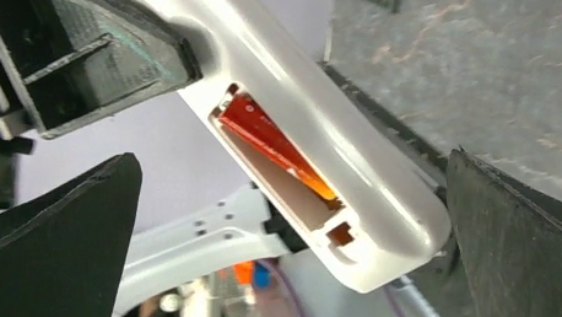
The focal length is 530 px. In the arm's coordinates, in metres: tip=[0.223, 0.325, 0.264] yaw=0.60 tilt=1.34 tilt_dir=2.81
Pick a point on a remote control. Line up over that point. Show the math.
Remote control: pixel (306, 116)
Where the gripper would land: (328, 162)
Error right in the image ≈ -0.003 m
Error up in the image ≈ 0.014 m
Image right, in the arm's axes = (cos(yaw), sin(yaw)) = (cos(0.60), sin(0.60)) = (0.825, 0.565)
Image up, in the arm's axes = (-sin(yaw), cos(yaw)) = (-0.565, 0.825)
Move = error right × image right + error up × image up = -0.003 × (0.825, 0.565) + 0.014 × (-0.565, 0.825) = (-0.010, 0.010) m
Target = tip + move = (0.223, 0.325) + (-0.010, 0.010) = (0.213, 0.335) m
Length of the move = √((-0.010)² + 0.010²) = 0.014 m
Lined up before the move (within 0.02 m)? 0.014 < 0.02, so yes
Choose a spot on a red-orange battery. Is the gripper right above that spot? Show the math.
Red-orange battery: pixel (275, 143)
Where the gripper would land: (328, 162)
Error right in the image ≈ -0.012 m
Error up in the image ≈ 0.006 m
Image right, in the arm's axes = (cos(yaw), sin(yaw)) = (cos(0.60), sin(0.60)) = (0.825, 0.565)
Image up, in the arm's axes = (-sin(yaw), cos(yaw)) = (-0.565, 0.825)
Move = error right × image right + error up × image up = -0.012 × (0.825, 0.565) + 0.006 × (-0.565, 0.825) = (-0.013, -0.002) m
Target = tip + move = (0.223, 0.325) + (-0.013, -0.002) = (0.210, 0.323) m
Length of the move = √((-0.013)² + (-0.002)²) = 0.013 m
Lined up (within 0.02 m)? 0.013 < 0.02, so yes
